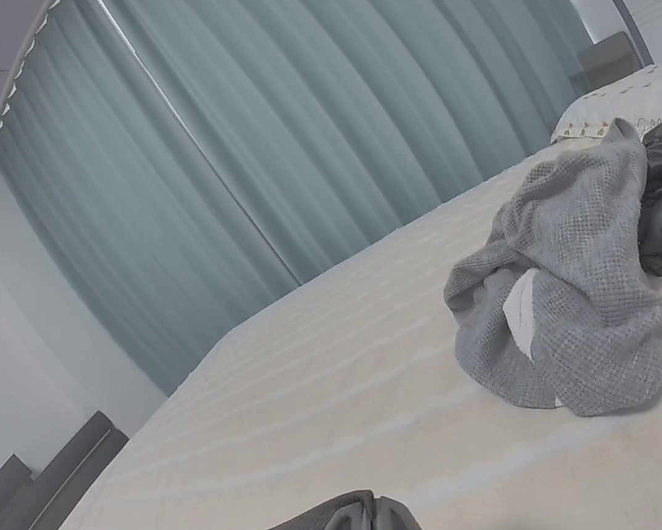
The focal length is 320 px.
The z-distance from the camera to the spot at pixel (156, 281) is 1.85 metres.
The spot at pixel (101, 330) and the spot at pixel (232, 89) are 1.96 metres apart.
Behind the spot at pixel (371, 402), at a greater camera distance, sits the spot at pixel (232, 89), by 1.05 metres.
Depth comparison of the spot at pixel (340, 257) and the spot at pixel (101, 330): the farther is the spot at pixel (101, 330).
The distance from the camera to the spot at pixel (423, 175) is 1.27 metres.
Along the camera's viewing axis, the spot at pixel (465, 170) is 1.23 metres out.
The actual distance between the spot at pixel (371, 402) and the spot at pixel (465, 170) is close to 1.19 metres.
